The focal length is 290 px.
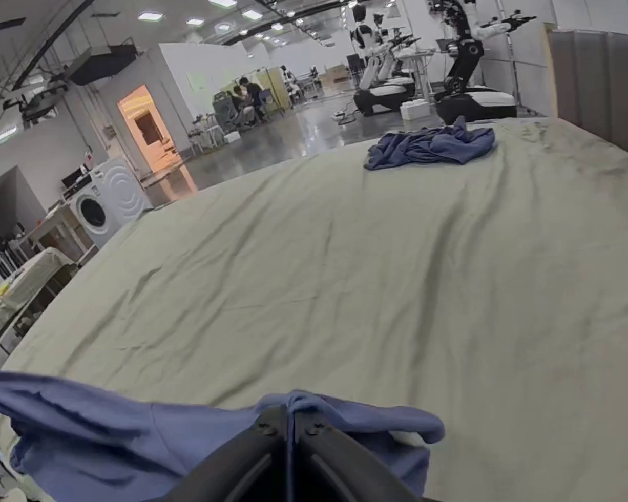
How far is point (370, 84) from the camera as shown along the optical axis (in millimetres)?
3574

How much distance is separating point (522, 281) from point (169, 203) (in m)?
1.287

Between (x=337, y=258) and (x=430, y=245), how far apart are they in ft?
0.467

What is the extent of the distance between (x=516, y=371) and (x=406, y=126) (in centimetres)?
313.3

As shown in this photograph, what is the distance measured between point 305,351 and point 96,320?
53.6 centimetres

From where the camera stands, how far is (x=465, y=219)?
439mm

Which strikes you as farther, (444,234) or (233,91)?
(233,91)

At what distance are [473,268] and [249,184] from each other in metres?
0.792

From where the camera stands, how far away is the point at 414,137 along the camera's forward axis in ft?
2.374

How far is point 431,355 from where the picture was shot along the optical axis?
0.267 meters

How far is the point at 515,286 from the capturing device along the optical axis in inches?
11.85

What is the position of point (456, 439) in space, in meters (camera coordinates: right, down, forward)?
(0.124, 0.152, 0.191)

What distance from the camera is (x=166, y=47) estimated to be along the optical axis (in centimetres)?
541.6

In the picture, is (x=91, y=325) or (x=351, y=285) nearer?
(x=351, y=285)

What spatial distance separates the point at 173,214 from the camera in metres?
1.005

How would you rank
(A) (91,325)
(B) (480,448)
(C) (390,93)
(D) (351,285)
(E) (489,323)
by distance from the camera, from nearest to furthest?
(B) (480,448) < (E) (489,323) < (D) (351,285) < (A) (91,325) < (C) (390,93)

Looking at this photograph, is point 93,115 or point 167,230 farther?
point 93,115

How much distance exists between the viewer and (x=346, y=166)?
31.98 inches

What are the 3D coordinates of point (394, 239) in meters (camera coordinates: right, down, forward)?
(0.126, -0.020, 0.449)

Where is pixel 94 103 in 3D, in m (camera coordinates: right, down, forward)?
(-5.616, -4.186, 5.672)

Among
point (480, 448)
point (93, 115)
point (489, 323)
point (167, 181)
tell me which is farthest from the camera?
point (93, 115)

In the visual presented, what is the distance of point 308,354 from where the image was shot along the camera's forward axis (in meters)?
0.313

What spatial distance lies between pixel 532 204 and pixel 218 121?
6908 mm
